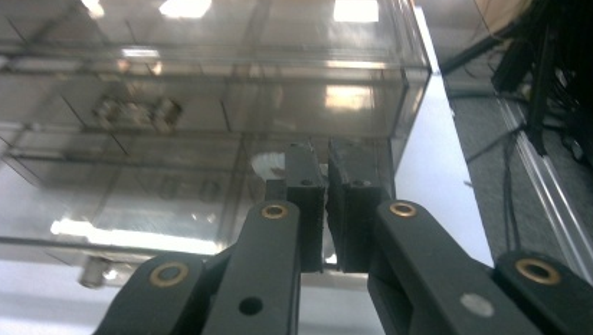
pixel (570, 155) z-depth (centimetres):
109.3
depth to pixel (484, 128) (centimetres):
119.1
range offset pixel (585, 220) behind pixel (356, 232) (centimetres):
83.9
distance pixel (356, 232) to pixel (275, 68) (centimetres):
7.3
